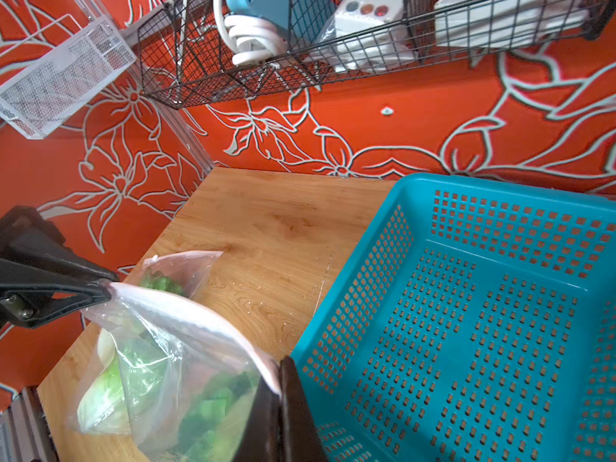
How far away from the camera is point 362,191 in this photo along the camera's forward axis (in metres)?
0.562

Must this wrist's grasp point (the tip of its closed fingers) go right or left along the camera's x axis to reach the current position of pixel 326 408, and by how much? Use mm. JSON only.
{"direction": "right", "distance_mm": 32}

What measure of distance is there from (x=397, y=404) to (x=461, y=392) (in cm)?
7.4

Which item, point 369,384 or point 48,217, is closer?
point 369,384

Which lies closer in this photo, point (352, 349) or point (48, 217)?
point (352, 349)

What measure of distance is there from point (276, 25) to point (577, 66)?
35.4 cm

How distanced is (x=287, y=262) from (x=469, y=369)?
1.025 feet

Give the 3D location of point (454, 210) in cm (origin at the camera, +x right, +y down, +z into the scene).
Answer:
(20.3, -2.8, 38.9)

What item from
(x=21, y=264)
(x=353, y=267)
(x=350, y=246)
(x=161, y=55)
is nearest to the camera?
(x=21, y=264)

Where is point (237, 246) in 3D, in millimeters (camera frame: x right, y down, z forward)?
(-168, 33, 593)

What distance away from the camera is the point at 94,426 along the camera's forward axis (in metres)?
0.363

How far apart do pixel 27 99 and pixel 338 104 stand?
0.578m

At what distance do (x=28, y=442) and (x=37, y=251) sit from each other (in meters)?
0.586

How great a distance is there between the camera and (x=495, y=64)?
0.360 meters

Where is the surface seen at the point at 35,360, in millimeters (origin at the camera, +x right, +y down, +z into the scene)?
(-662, 296, 564)

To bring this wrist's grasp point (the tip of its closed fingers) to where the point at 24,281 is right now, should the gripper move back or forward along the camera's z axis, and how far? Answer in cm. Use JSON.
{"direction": "forward", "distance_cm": 6.6}

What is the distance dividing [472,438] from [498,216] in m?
0.240

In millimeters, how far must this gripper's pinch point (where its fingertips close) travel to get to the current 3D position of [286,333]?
357

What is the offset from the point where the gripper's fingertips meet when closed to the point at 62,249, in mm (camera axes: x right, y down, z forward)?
(-208, -33, 111)

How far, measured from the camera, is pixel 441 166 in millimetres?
502

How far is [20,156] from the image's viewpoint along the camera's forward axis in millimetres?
489

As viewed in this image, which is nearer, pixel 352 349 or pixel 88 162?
pixel 352 349

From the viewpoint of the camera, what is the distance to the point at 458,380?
33.1 centimetres

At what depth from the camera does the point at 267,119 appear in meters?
0.600

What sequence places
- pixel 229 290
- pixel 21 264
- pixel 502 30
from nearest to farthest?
pixel 21 264 < pixel 502 30 < pixel 229 290

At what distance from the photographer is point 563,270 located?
0.355m

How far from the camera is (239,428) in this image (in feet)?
0.610
